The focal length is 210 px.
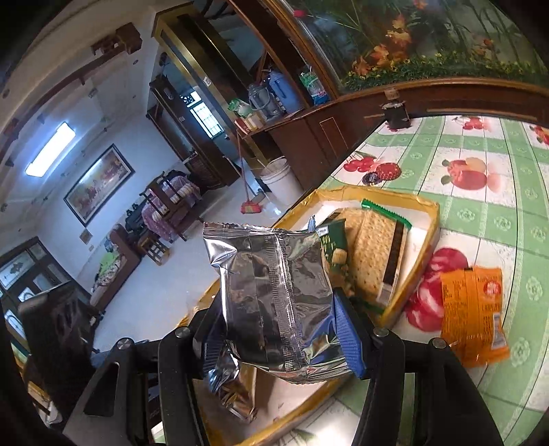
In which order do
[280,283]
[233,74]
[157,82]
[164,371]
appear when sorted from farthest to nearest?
1. [157,82]
2. [233,74]
3. [280,283]
4. [164,371]

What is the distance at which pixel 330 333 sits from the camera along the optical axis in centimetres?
9.5

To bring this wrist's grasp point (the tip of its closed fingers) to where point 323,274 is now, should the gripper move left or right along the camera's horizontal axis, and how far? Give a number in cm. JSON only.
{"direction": "right", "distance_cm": 2.2}

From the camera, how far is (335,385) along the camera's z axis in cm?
10.7

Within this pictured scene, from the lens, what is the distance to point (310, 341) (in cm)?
9.4

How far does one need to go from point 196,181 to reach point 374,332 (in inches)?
175.78

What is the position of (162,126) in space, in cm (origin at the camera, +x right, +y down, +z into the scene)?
(-258.0, -242.2, 366.0)

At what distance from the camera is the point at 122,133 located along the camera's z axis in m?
3.397

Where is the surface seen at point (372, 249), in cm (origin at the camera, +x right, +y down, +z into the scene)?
(8.0, 1.2, 17.0)

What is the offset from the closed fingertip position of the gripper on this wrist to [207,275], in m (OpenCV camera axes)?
(-0.674, 0.330, 1.742)

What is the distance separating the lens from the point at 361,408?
11.0cm

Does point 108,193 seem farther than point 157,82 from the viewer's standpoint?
Yes

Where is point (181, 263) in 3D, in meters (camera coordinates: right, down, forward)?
(-1.208, 0.340, 2.391)

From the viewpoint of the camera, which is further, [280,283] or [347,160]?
[347,160]

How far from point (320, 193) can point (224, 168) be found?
3.568 m

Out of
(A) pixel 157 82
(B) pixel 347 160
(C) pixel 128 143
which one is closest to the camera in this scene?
(B) pixel 347 160

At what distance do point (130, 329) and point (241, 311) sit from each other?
2.874 meters

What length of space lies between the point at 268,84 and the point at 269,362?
1707 millimetres

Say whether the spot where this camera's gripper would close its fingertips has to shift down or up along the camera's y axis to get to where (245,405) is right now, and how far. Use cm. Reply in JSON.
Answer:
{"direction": "down", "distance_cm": 10.7}

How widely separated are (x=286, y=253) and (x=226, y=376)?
0.388 ft

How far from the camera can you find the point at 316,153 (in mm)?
1382

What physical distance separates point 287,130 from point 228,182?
93.73 inches

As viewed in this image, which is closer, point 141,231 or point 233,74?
point 233,74

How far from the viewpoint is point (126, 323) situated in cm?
215.7

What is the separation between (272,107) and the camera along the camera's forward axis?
54.24 inches

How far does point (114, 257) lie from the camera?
11.469ft

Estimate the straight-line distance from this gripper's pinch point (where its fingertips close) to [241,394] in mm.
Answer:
102
